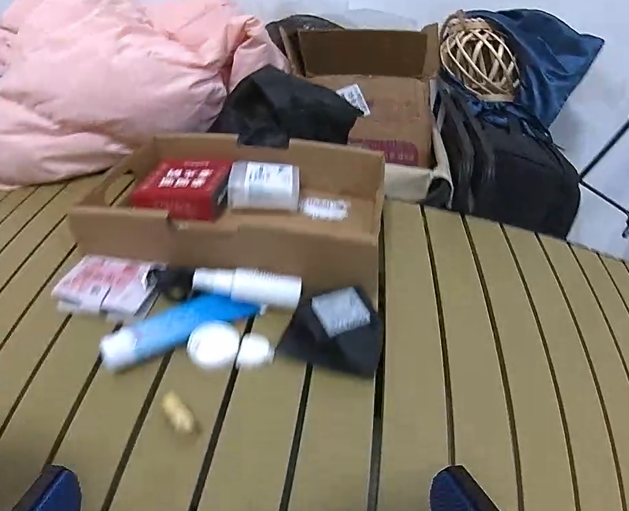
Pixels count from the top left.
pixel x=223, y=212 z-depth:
48 cm.
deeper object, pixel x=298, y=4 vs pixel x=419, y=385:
Pixel x=298, y=4.
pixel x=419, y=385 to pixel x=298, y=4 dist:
85 cm.
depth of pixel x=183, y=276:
37 cm.
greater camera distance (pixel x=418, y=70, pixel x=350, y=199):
Pixel x=418, y=70.
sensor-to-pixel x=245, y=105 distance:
58 cm.
